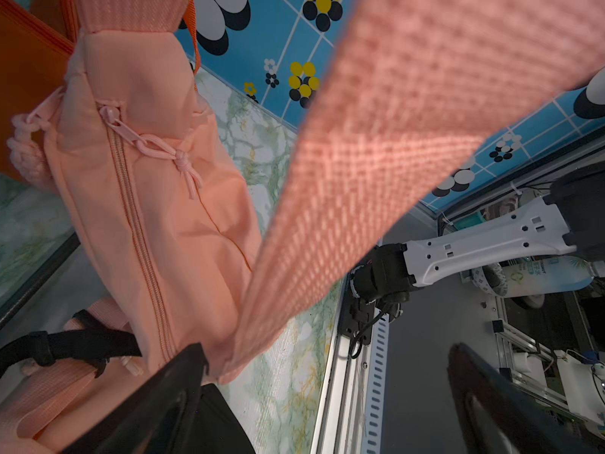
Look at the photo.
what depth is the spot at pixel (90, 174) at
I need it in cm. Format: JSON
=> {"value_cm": 20.2}
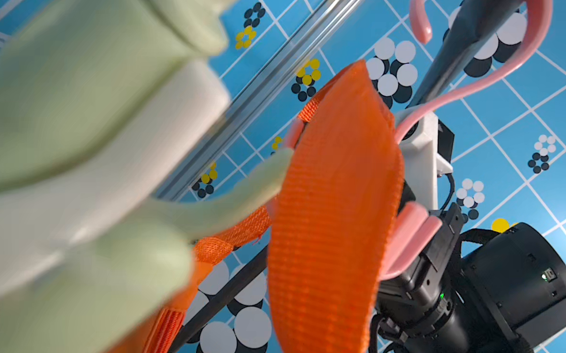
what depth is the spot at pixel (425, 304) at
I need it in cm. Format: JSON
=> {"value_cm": 17.6}
